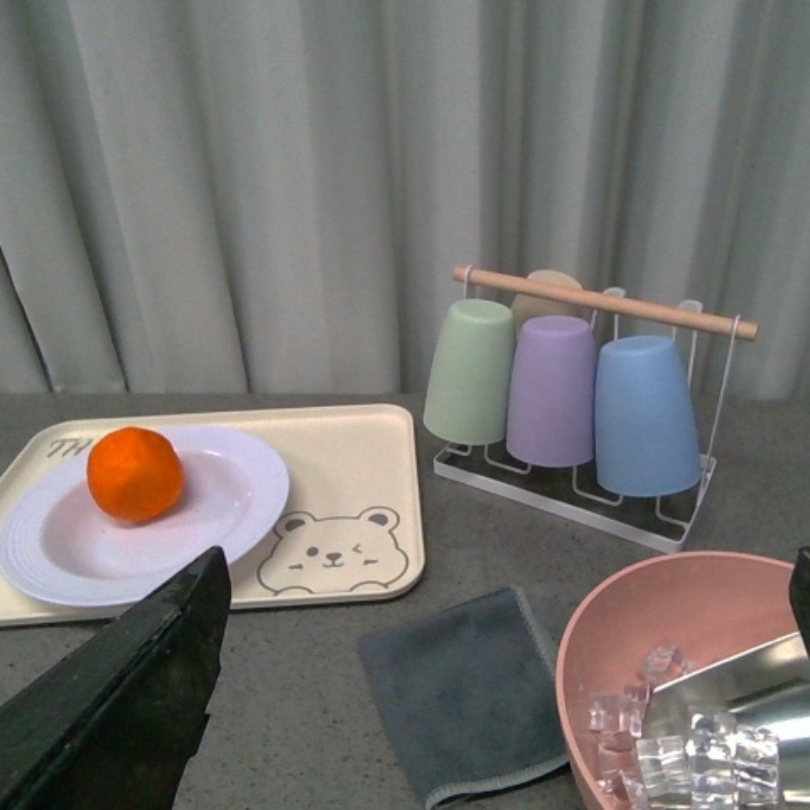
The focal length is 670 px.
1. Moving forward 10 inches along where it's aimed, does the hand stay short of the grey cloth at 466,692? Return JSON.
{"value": false}
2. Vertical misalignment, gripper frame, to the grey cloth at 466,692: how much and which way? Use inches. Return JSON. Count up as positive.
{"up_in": -11.4}
